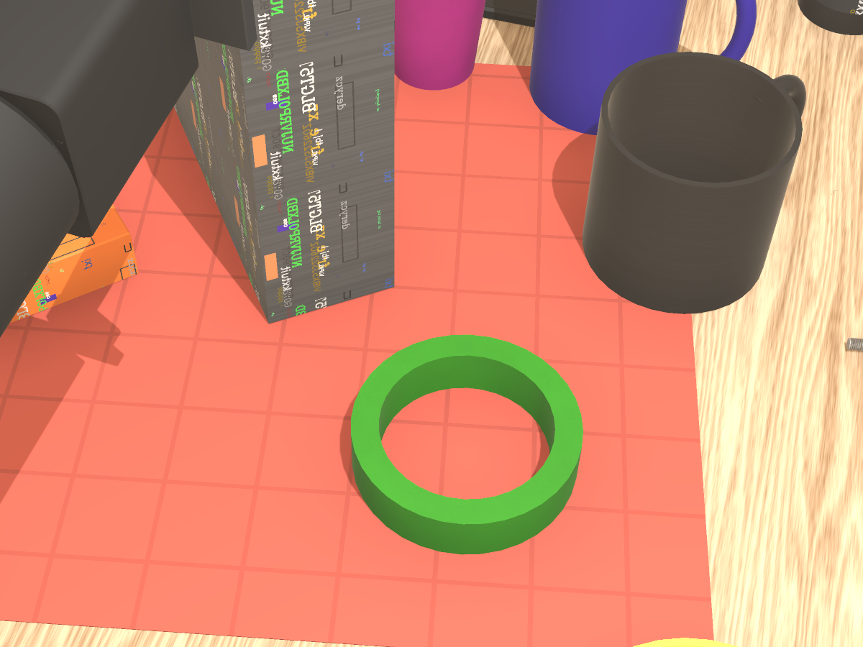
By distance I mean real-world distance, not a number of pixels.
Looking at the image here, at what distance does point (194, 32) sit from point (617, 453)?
12.60 inches

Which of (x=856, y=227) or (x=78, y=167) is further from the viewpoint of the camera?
(x=856, y=227)

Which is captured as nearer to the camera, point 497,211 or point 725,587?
point 725,587

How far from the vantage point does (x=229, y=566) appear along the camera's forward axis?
595 millimetres

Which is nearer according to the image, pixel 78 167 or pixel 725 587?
pixel 78 167

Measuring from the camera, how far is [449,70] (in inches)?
30.63

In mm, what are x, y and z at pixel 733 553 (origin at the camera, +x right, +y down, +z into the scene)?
(128, 97, 604)

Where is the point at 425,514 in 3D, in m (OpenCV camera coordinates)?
(-0.003, 0.078, 0.585)

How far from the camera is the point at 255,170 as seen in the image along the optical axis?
0.601 metres

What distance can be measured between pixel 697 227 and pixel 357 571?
21.6cm

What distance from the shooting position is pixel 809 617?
586mm

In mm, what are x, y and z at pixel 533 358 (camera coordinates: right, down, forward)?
(46, 16, 638)

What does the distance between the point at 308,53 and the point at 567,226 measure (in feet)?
0.677

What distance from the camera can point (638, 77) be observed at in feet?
2.225

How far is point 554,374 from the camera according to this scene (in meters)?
0.633

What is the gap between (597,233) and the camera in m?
0.686

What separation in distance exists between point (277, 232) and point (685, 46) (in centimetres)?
30.6

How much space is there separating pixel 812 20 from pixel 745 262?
0.232m

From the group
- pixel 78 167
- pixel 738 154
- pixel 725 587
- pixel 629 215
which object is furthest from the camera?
pixel 738 154

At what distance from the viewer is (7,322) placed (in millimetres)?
330

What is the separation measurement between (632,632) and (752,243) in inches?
7.69

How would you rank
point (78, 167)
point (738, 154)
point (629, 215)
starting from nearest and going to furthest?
point (78, 167) → point (629, 215) → point (738, 154)

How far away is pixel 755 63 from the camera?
80.9 cm
